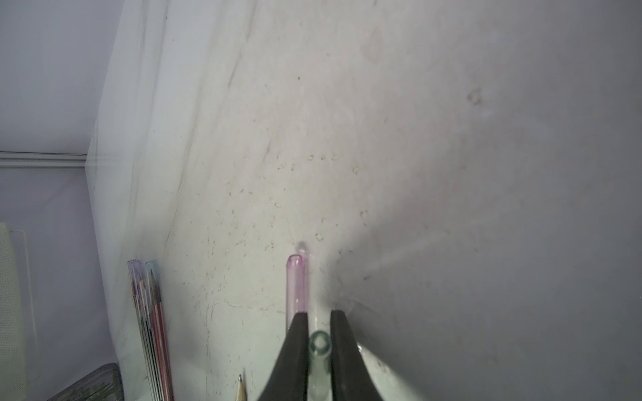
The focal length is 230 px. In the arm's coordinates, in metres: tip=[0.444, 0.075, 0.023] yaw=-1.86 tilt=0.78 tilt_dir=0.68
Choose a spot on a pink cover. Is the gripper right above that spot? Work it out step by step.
Pink cover: pixel (295, 284)
Spot straight below the gripper: (330, 314)
Gap right in the image: about -0.016 m
Gap up in the image: about 0.011 m
Image right, in the arm's axes = (cos(yaw), sin(yaw)) = (cos(-1.86), sin(-1.86)) = (-0.285, -0.958)
Image up, in the arm's axes = (-sin(yaw), cos(yaw)) = (0.958, -0.285)
Move = gap right * image right + gap up * image up = -0.016 * (-0.285, -0.958) + 0.011 * (0.958, -0.285) = (0.015, 0.012) m
Target = tip + move = (0.444, 0.075) + (0.015, 0.012) = (0.459, 0.087) m
Distance to move = sqrt(0.015^2 + 0.012^2) = 0.019 m
Lined up (within 0.02 m)? 0.019 < 0.02, so yes
